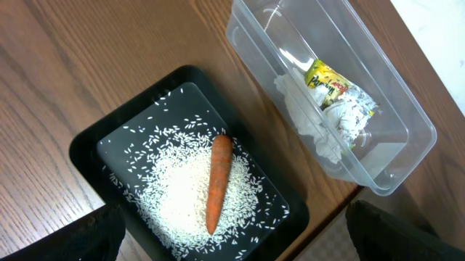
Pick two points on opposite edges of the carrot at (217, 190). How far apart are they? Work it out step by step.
True size ≈ 12.8 cm
Edge pixels: (214, 231), (223, 135)
Size in the image = √((223 - 214)² + (231 - 135)²) = 96 px
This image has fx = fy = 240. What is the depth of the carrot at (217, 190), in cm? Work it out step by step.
Depth = focal length · true size / size in the image = 240 · 12.8 / 96 = 32.0 cm
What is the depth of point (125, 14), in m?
0.328
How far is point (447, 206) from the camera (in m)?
0.430
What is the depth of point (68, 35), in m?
0.308
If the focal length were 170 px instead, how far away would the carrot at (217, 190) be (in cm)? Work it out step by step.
Depth = focal length · true size / size in the image = 170 · 12.8 / 96 = 22.7 cm
